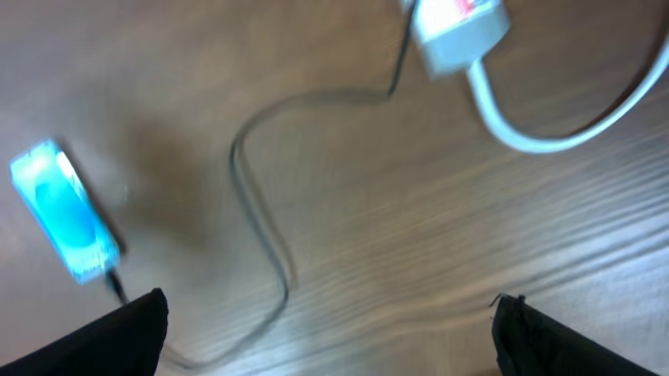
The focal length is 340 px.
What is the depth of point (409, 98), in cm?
31.9
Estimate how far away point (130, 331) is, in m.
0.077
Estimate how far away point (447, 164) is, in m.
0.325
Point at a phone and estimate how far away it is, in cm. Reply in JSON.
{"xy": [45, 178], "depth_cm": 36.3}
